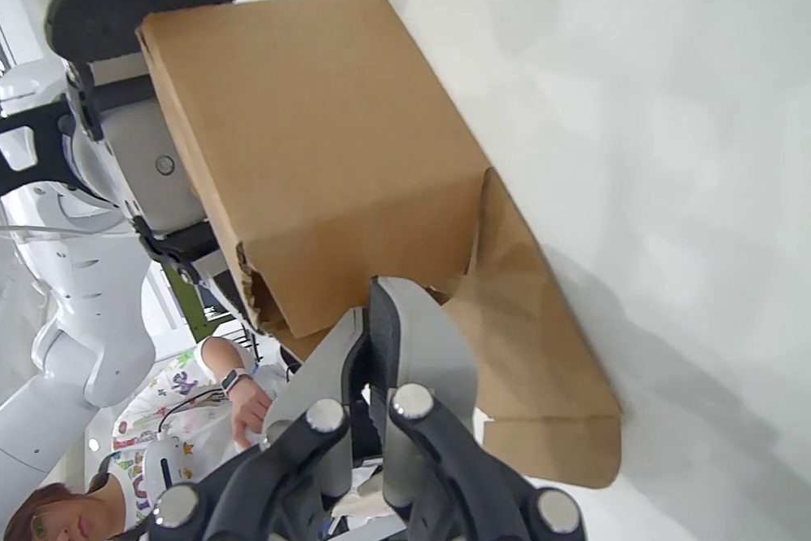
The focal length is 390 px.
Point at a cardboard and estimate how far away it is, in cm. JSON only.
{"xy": [327, 153], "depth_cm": 11.1}
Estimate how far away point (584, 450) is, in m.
0.125
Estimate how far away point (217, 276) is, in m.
0.185
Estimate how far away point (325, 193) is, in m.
0.108
